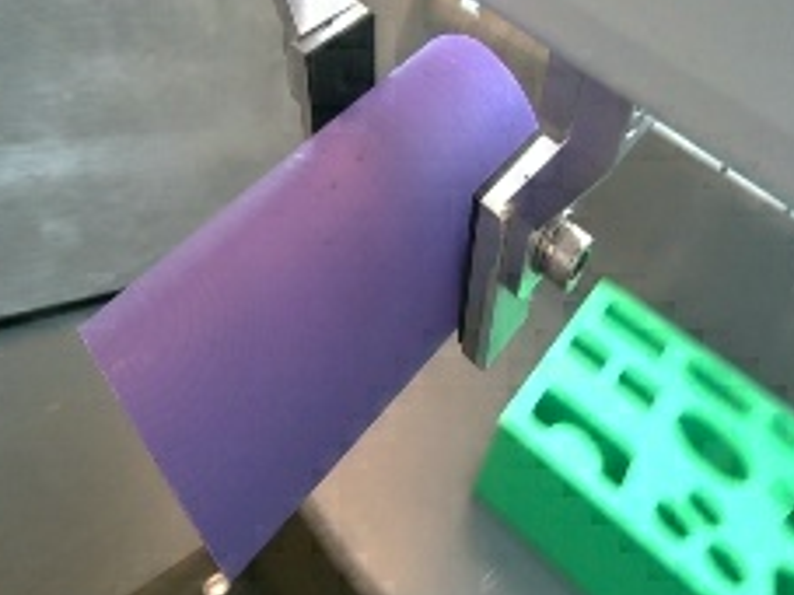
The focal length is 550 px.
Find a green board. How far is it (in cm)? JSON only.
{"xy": [690, 502], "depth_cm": 34.0}
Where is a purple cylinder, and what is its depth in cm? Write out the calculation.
Position in the image: (253, 355)
Endpoints: (154, 454), (498, 167)
Span in the image = √((498 − 154)² + (454 − 167)²) = 448 px
True span ≈ 8.7 cm
Depth = focal length × true span ÷ span in the image = 550 × 8.7 ÷ 448 = 10.7 cm
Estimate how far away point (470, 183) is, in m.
0.126
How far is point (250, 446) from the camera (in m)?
0.105
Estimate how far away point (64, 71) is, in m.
0.363
